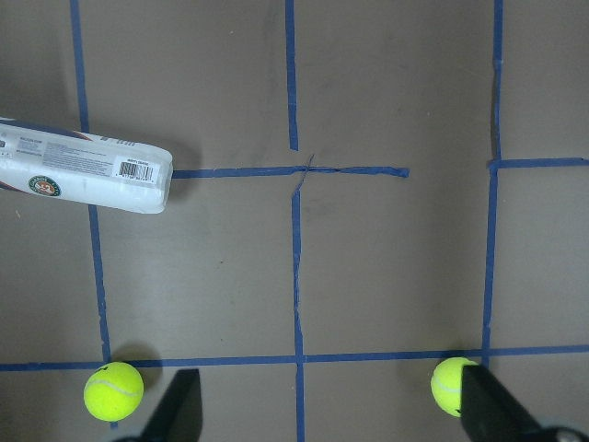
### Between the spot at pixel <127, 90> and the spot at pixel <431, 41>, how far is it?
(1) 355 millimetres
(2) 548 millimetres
1

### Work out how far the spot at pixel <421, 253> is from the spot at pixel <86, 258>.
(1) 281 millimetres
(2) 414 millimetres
2

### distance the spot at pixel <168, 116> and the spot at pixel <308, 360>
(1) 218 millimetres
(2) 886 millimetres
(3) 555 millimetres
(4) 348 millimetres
4

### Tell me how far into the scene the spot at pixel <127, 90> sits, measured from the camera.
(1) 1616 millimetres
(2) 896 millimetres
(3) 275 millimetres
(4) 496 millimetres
4

